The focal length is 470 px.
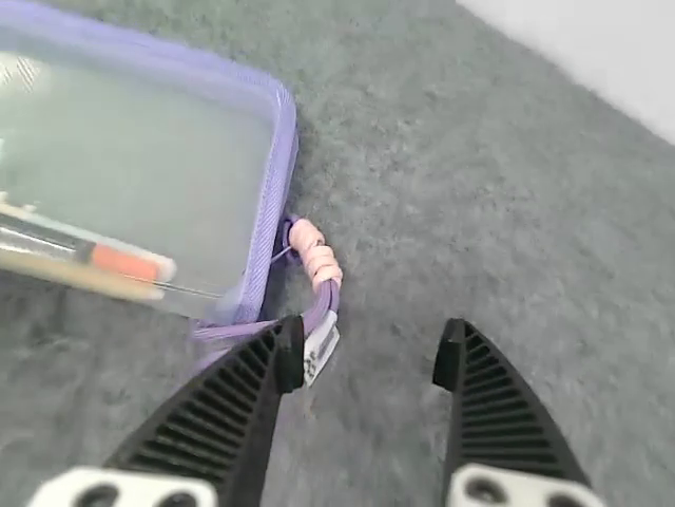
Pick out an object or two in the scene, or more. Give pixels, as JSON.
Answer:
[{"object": "purple strap", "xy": [311, 312]}]

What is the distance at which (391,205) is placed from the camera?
0.914 ft

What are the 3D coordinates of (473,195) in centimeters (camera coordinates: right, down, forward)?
(8.0, -3.7, 30.2)

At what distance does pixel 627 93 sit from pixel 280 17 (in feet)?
0.898

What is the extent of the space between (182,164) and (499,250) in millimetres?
190

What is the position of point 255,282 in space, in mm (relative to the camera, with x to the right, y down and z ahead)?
(-41, 13, 212)

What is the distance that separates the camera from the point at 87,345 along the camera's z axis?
0.202 meters

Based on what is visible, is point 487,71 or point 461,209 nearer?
point 461,209

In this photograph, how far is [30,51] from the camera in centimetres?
23.3

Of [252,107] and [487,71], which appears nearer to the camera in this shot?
[252,107]

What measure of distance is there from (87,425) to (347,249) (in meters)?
0.144

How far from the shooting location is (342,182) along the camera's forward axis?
10.70 inches

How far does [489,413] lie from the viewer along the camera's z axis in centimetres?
9.1

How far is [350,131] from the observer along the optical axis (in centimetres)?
28.6

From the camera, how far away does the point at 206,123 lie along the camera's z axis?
0.254 m

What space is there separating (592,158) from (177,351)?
31.5 cm

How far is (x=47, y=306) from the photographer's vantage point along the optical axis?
0.202m

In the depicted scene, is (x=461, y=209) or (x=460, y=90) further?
(x=460, y=90)
